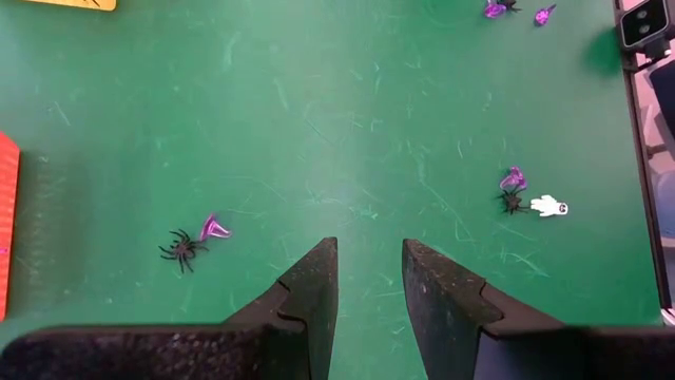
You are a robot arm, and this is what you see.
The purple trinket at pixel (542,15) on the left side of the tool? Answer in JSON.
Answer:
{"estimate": false}
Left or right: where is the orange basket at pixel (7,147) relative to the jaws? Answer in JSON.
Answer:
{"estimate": "left"}
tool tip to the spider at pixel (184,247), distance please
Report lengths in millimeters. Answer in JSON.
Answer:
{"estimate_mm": 205}
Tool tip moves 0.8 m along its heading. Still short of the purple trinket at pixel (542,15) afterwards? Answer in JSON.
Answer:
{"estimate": false}
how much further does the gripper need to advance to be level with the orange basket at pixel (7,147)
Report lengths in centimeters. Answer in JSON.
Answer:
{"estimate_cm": 13.7}
